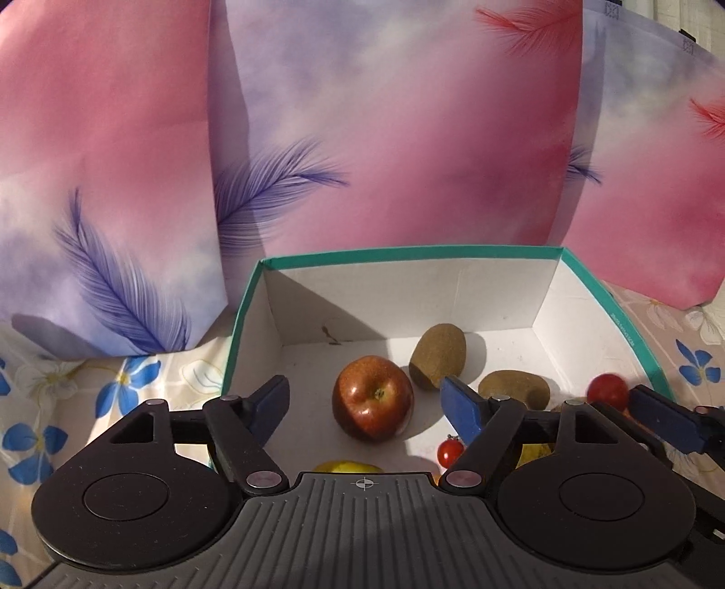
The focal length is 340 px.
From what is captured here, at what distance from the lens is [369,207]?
31.3 centimetres

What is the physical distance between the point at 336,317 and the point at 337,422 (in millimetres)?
98

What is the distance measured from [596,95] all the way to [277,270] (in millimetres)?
439

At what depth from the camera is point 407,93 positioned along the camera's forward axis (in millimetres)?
253

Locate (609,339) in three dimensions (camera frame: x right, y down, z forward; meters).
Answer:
(0.204, 0.033, 0.225)

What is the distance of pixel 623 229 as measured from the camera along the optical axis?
368 mm

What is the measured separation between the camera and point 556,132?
29.0 cm

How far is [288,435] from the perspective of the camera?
10.34 inches

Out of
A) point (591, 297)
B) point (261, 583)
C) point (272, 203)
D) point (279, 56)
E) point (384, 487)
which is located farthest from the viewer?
point (272, 203)

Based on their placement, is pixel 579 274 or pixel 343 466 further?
pixel 579 274

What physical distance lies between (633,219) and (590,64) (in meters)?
0.220

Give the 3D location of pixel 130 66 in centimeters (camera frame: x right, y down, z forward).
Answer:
(-19.6, -19.7, 18.4)

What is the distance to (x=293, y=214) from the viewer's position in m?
0.312

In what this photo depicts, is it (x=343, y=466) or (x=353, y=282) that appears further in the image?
(x=353, y=282)

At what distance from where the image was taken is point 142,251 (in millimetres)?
274

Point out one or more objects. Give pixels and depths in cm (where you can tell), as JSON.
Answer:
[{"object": "small cherry tomato", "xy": [451, 451]}, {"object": "red apple", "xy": [372, 399], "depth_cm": 23.8}, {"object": "teal box", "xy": [408, 253], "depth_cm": 28.0}]

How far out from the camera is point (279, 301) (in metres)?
0.298

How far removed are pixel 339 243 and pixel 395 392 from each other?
0.522ft
